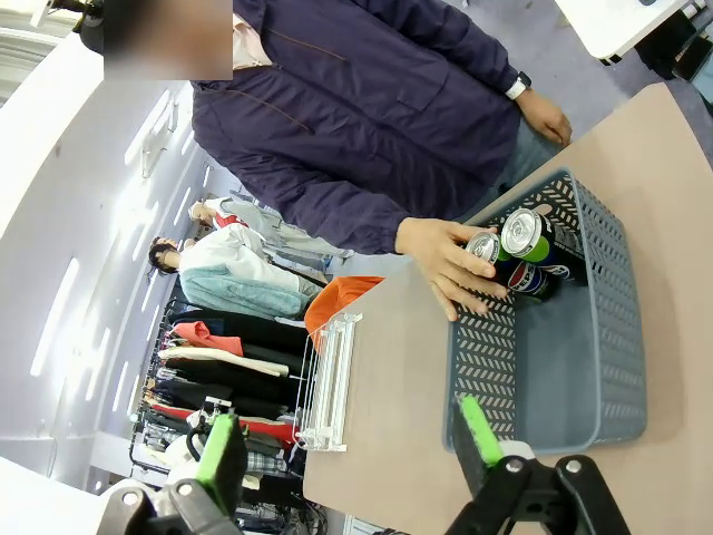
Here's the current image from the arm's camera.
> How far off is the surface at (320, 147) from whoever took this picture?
approximately 25.3 inches
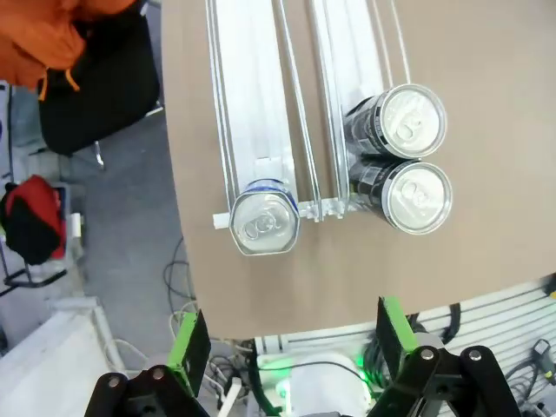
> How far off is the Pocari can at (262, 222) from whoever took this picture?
approximately 8.8 inches
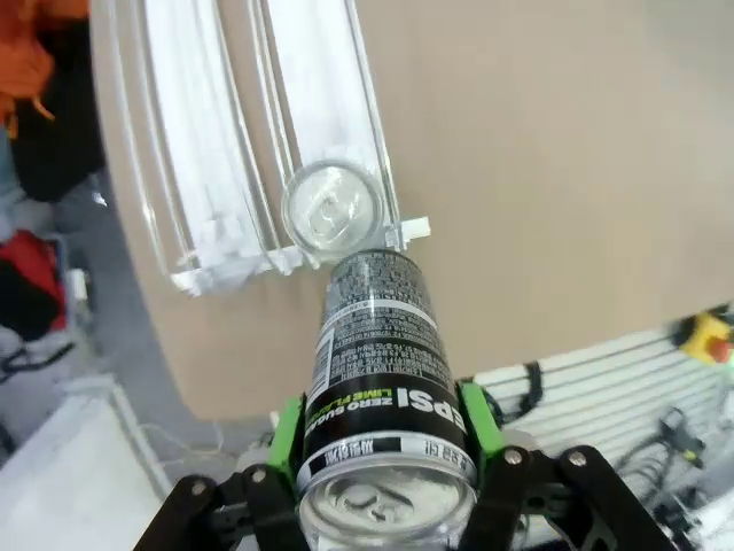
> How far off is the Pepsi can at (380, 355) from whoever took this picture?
approximately 5.2 inches
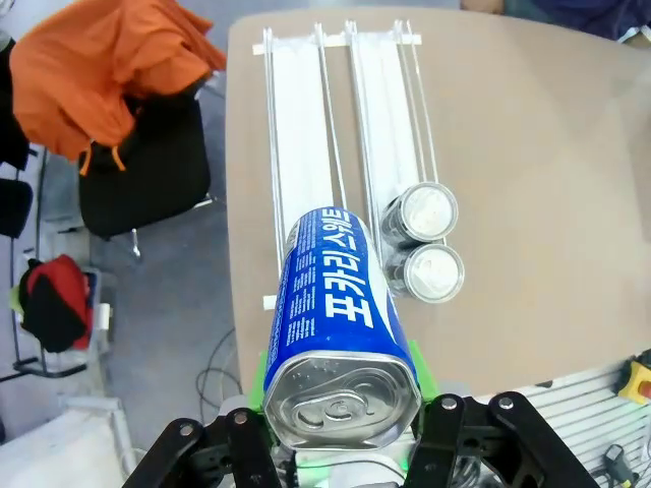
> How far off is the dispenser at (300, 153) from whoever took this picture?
approximately 18.5 inches
